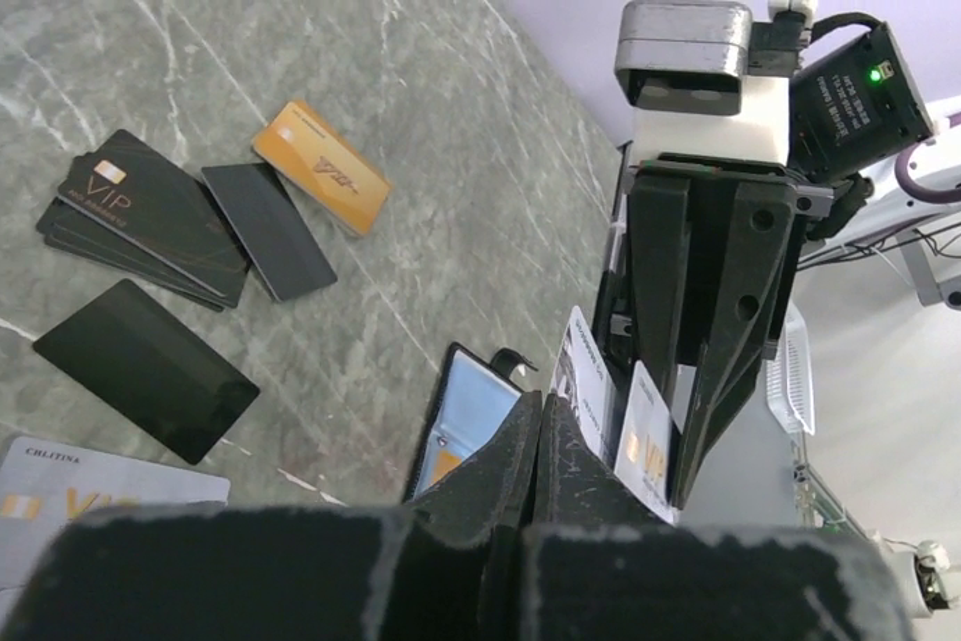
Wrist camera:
**Question:** In Hebrew reading order, which of the gold card at column 305, row 149 or the black card at column 124, row 348 would be read first?
(1) the gold card
(2) the black card
**Answer:** (1)

**Question:** If you scatter-plot the objects' pixel coordinates on matplotlib's default y-up axes without inverting them, which of the gold card at column 305, row 149 or the black card at column 124, row 348 is plotted higher?
(1) the gold card
(2) the black card
**Answer:** (2)

**Question:** To help a person at the camera spot the gold card at column 305, row 149, should I tell them it's left or right of the black card at column 124, row 348?
(1) right
(2) left
**Answer:** (1)

